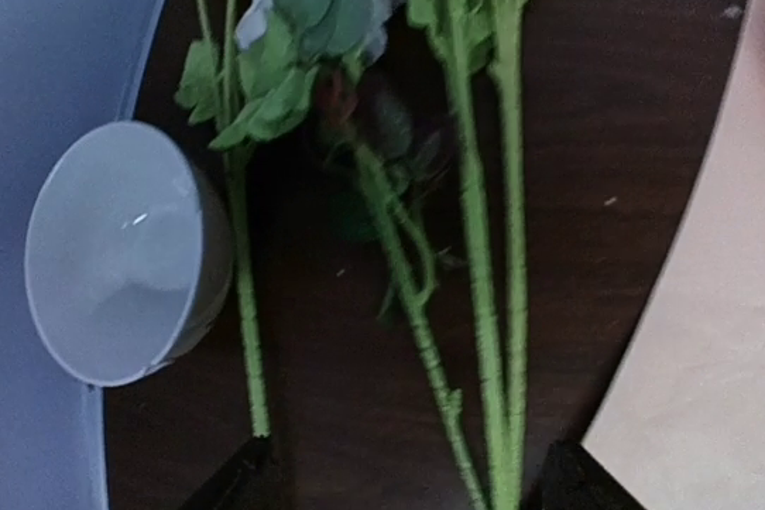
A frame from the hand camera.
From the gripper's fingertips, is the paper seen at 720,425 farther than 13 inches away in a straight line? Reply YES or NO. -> NO.
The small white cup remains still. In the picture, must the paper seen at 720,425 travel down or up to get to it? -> Up.
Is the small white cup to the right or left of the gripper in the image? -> Left.
